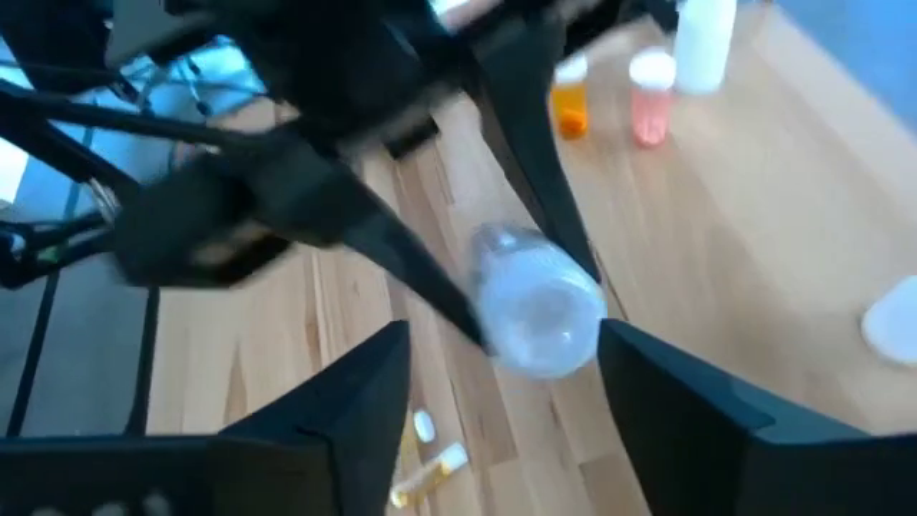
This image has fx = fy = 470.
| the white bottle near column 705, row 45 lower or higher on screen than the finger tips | higher |
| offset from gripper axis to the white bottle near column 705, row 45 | 14.2 centimeters right and 8.0 centimeters up |
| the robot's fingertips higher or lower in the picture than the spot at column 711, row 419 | higher |
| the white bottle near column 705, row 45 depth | 29.6 centimeters |
